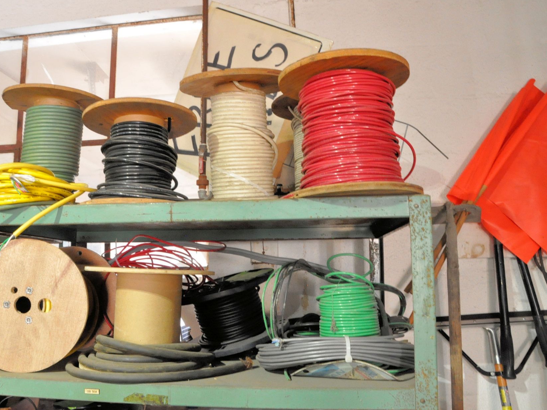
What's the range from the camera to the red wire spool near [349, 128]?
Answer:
1.24 m
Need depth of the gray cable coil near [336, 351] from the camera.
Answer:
1.32 m
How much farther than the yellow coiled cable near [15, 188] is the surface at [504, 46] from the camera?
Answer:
0.64 m
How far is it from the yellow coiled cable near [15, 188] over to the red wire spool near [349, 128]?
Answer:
0.81 m
